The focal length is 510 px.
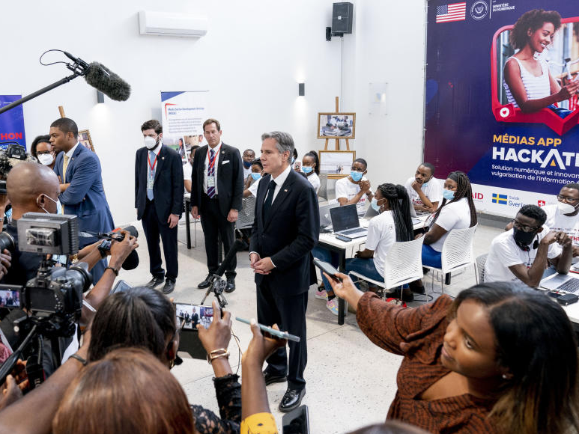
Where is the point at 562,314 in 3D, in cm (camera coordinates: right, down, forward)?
(64, 23, 123)

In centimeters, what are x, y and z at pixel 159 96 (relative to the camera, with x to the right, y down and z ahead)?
(-199, -184, 769)

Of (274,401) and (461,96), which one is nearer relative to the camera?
(274,401)

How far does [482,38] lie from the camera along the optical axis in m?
7.67

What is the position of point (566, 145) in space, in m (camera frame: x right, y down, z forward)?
(3.75, -0.97, 7.03)

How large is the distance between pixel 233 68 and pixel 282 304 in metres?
6.21

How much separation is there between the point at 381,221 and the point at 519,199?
417 centimetres

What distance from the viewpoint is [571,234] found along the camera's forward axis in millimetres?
4576

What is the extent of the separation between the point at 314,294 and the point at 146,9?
497 centimetres

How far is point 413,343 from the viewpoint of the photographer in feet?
5.03

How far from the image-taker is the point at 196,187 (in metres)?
5.29

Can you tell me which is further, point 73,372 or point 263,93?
point 263,93

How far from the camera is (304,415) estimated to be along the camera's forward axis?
1.27 meters

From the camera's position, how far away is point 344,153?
355 inches

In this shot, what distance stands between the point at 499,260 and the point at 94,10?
6.13 metres

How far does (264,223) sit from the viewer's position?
3.21 meters

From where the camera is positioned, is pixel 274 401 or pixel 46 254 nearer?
pixel 46 254

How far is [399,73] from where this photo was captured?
906 cm

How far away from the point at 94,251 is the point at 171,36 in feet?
20.1

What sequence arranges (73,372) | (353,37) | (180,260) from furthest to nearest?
(353,37), (180,260), (73,372)

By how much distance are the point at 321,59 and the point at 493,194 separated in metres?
4.06

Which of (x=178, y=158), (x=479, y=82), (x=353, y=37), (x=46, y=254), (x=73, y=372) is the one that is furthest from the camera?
(x=353, y=37)

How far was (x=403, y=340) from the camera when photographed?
5.22 ft
